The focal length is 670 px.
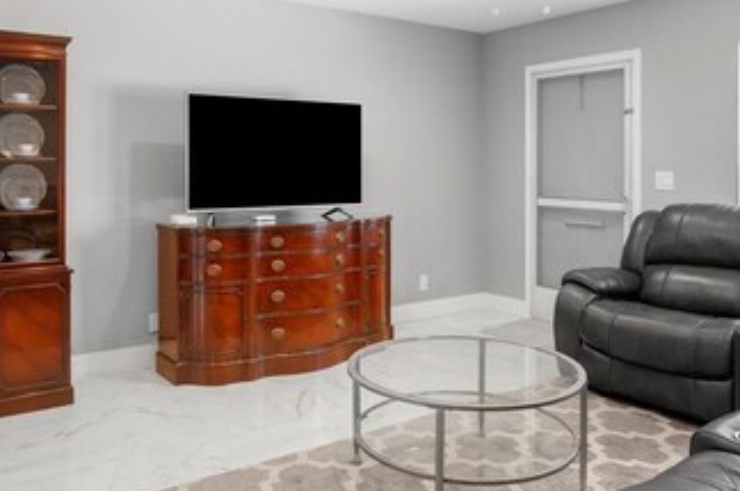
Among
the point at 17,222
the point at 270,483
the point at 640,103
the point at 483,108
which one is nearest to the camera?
the point at 270,483

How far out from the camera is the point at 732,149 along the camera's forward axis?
4.21 metres

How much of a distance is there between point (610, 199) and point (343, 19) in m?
2.43

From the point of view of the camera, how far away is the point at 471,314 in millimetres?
5815

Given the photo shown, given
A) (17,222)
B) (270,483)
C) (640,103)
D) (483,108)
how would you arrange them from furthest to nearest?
(483,108) → (640,103) → (17,222) → (270,483)

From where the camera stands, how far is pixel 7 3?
3.60 meters

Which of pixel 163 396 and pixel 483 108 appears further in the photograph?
pixel 483 108

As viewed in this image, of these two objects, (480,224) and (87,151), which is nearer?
(87,151)

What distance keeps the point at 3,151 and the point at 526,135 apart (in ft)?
12.6

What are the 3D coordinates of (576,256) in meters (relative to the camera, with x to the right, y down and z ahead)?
(1.63, 0.06, 5.32)

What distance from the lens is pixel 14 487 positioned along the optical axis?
2.81m

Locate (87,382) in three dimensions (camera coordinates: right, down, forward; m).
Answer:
(-1.65, 0.78, 4.03)

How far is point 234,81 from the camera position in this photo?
4.45 meters

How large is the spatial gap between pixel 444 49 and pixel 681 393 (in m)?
3.33

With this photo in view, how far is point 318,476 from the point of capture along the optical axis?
288cm

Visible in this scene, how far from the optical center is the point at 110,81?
399cm

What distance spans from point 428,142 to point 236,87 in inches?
69.8

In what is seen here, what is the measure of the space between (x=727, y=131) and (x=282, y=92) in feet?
9.77

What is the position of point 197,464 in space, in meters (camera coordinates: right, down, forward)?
(-0.74, 0.92, 3.00)

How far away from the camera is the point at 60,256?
144 inches

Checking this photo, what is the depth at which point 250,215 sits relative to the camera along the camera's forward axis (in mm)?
4580

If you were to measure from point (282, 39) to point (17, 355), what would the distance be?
2587 millimetres
